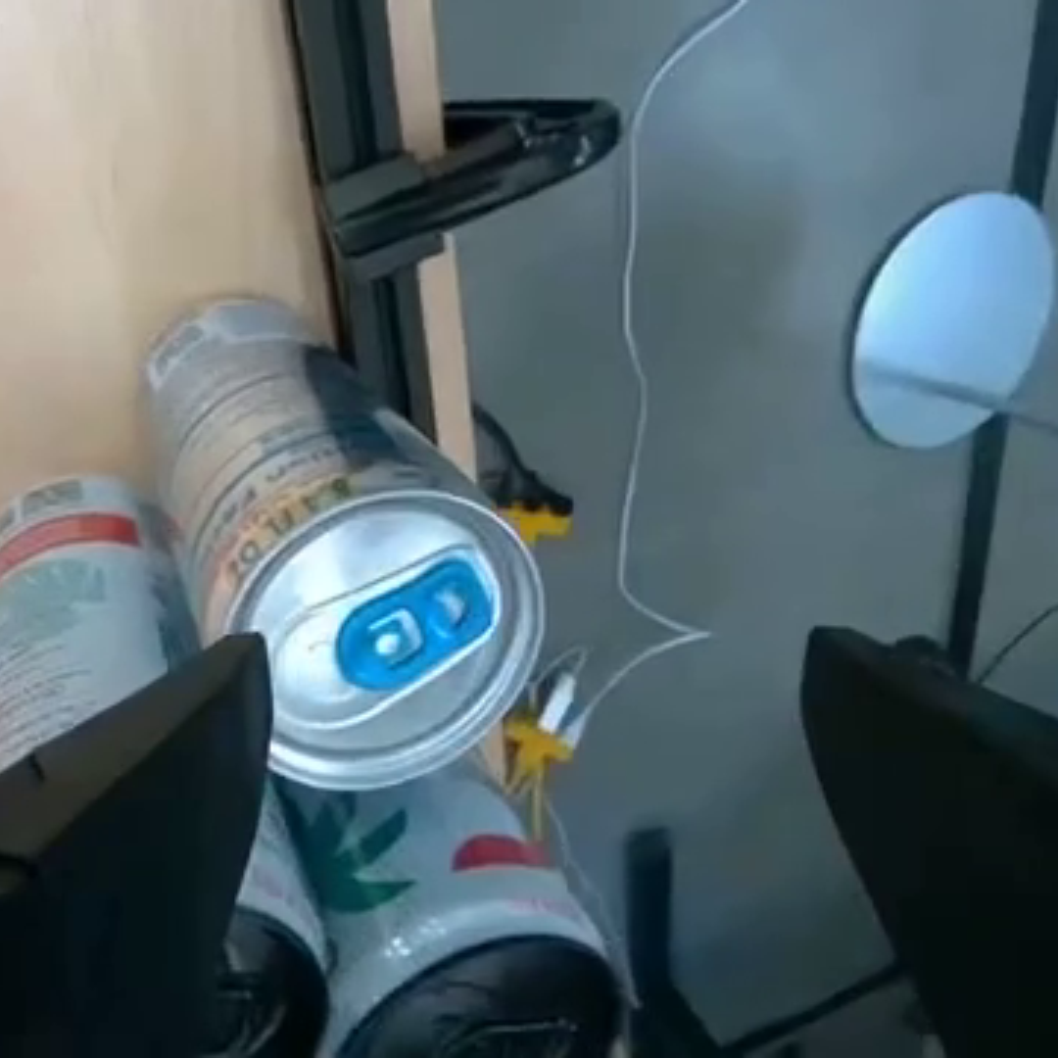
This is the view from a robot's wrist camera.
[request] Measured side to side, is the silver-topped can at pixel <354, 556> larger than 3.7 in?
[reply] no
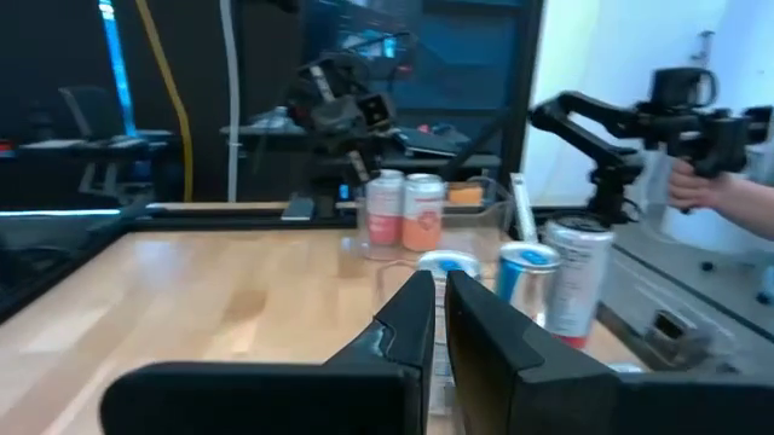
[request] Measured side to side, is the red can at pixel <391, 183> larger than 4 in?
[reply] no
